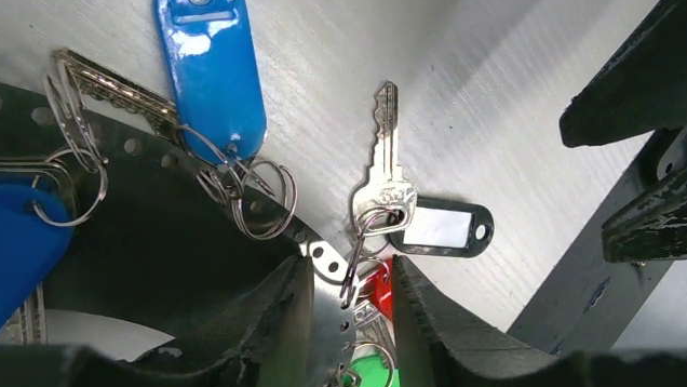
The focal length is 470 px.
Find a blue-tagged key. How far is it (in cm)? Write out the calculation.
Location: (201, 8)
Endpoints: (169, 70), (254, 53)
Size in the image = √((254 - 169)² + (70 - 53)²) = 87 px
Actual size ≈ 2.1 cm
Depth = focal length · actual size / size in the image = 470 · 2.1 / 87 = 11.3 cm
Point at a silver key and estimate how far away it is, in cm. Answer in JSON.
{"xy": [388, 191], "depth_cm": 16.6}
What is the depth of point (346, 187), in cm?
15.7
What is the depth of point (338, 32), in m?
0.135
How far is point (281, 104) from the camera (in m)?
0.134
